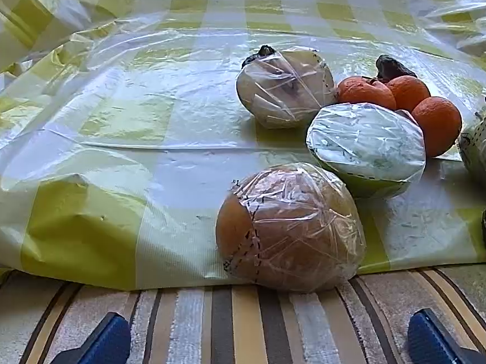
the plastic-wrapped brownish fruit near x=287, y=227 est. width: 5.8 centimetres.
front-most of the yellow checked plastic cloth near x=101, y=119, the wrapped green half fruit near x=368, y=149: The wrapped green half fruit.
